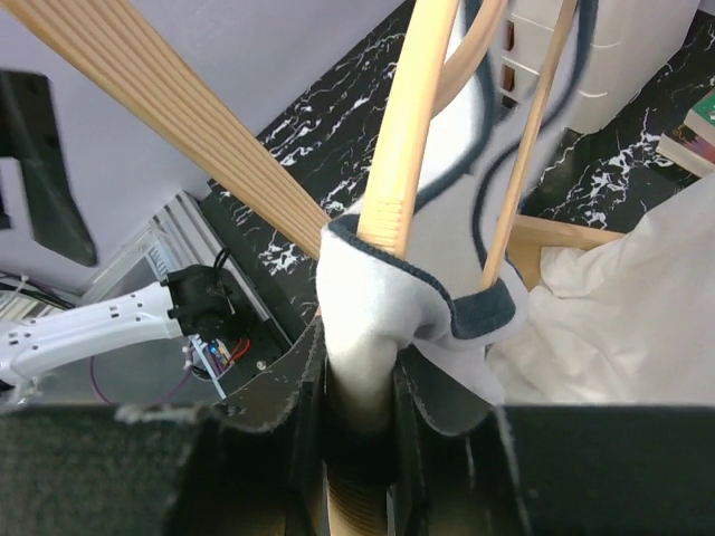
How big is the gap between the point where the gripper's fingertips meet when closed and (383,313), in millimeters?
42

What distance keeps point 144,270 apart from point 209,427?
2.771ft

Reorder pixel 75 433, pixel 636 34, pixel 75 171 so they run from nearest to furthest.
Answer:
1. pixel 75 433
2. pixel 636 34
3. pixel 75 171

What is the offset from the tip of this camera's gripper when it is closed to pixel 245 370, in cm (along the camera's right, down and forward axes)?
(-17.2, 12.6, 50.1)

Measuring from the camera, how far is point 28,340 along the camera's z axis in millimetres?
486

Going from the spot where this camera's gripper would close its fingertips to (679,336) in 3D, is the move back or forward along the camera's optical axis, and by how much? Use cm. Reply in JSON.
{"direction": "forward", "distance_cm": 26.1}

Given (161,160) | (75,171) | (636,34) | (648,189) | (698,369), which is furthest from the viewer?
(161,160)

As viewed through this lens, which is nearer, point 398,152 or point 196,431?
point 196,431

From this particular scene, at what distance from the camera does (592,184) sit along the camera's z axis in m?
0.569

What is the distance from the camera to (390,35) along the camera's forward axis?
779 millimetres

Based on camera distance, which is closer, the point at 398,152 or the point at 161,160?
the point at 398,152

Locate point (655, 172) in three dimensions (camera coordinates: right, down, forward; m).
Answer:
(0.371, -0.127, 0.547)

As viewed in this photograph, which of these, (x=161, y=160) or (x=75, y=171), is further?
(x=161, y=160)

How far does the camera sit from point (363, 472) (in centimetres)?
10.9

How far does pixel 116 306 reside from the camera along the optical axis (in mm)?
530

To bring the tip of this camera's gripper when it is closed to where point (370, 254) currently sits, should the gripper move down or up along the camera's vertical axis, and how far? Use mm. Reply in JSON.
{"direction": "up", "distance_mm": 24}

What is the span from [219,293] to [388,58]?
0.500 meters

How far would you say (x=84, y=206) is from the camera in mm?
731

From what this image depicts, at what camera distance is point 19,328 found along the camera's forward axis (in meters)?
0.491

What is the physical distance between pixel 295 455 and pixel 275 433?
0.017 metres

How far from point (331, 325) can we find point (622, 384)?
0.462 m

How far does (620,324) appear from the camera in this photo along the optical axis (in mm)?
489

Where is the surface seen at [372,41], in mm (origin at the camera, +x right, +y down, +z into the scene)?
(19, -418, 787)

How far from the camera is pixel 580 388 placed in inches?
18.41

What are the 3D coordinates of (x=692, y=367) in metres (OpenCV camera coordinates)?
(0.299, 0.086, 0.392)

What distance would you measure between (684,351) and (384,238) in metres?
0.421
